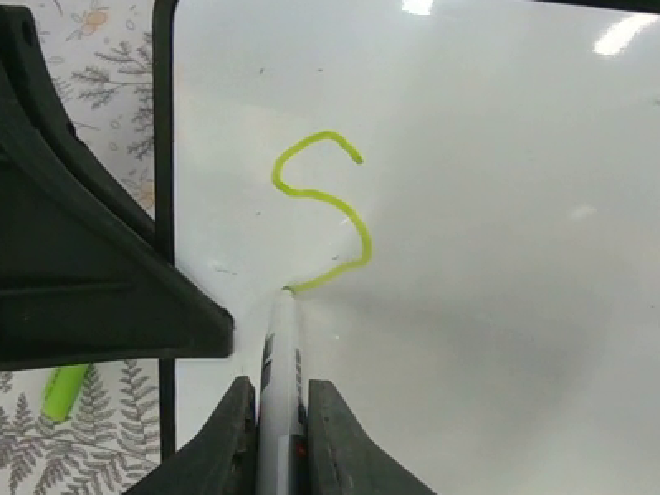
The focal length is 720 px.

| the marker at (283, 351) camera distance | 16.5 cm |
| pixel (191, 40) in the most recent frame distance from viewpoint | 19.5 cm |
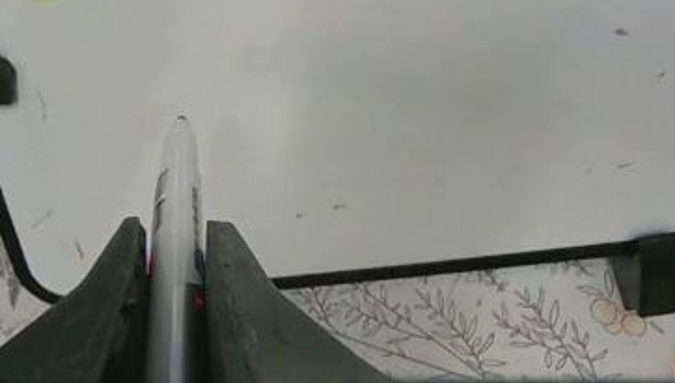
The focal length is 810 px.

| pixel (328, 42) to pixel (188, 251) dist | 12.1 cm |
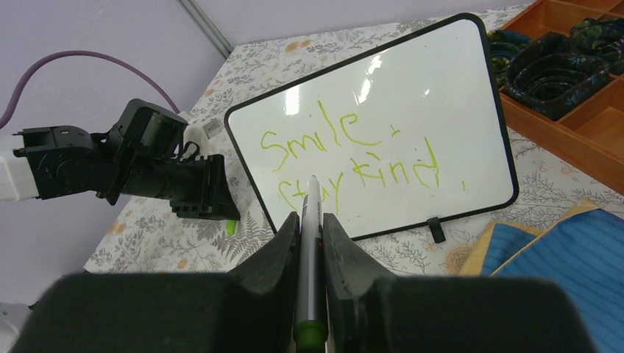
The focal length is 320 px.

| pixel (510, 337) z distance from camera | 3.0 cm |
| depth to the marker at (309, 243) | 11.7 cm |
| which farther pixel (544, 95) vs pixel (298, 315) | pixel (544, 95) |
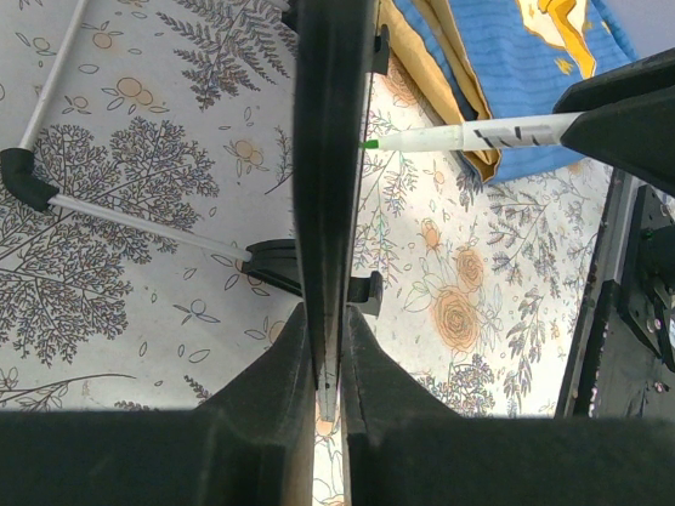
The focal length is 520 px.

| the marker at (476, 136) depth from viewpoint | 17.6 cm |
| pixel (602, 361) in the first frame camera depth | 19.1 cm |
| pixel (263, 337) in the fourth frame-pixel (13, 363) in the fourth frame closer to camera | pixel (13, 363) in the fourth frame |
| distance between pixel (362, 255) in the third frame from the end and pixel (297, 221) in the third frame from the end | 2.7 cm |
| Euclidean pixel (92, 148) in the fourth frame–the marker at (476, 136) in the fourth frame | 15.5 cm |
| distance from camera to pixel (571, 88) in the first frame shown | 16.7 cm |
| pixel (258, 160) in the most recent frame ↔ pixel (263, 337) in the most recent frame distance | 9.1 cm |
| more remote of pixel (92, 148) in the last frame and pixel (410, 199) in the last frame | pixel (410, 199) in the last frame |
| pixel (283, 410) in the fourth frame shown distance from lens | 7.5 cm |
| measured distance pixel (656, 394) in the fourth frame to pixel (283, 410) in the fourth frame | 47.7 cm |
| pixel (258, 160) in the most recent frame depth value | 26.7 cm |
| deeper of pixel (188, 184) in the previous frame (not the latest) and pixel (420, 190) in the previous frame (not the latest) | pixel (188, 184) in the previous frame (not the latest) |
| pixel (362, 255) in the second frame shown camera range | 28.7 cm |
